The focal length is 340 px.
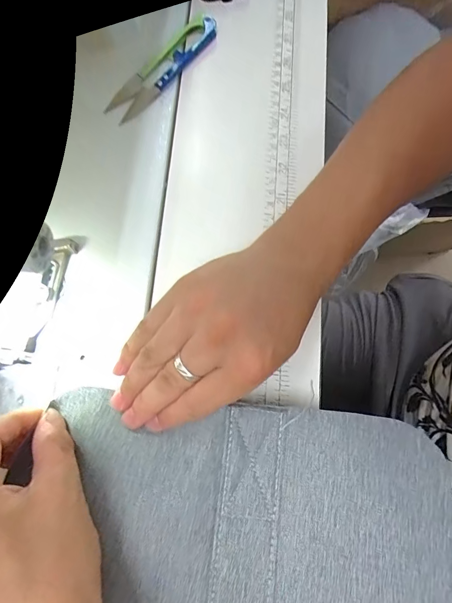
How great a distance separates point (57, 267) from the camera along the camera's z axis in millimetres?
241

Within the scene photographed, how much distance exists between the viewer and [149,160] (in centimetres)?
27.3

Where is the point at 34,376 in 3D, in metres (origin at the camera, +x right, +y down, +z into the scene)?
(-0.127, 0.050, 0.227)

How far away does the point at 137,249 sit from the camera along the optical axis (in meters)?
0.26

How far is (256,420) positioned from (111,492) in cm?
9.0

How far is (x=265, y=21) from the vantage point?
0.32 metres

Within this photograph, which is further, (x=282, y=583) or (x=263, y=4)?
(x=263, y=4)

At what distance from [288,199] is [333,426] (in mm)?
165

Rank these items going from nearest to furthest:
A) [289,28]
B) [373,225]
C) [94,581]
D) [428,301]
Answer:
[94,581] → [373,225] → [289,28] → [428,301]

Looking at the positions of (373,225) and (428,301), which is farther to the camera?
(428,301)

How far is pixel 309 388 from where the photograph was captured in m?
0.23

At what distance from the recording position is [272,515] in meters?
0.19

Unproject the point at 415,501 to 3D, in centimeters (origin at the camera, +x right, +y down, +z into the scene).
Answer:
(11.0, 11.6, 19.9)

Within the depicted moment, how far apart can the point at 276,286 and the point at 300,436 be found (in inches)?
3.54

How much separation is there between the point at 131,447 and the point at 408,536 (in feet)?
0.55

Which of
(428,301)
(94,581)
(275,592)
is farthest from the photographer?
(428,301)

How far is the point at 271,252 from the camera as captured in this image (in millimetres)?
207

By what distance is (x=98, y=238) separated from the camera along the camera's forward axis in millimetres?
255

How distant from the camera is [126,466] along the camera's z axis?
0.20 metres

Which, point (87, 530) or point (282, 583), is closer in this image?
point (87, 530)

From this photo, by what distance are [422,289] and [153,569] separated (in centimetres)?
40.2

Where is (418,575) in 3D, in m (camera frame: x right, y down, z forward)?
(0.107, 0.152, 0.190)

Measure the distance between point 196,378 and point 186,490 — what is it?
6.4cm
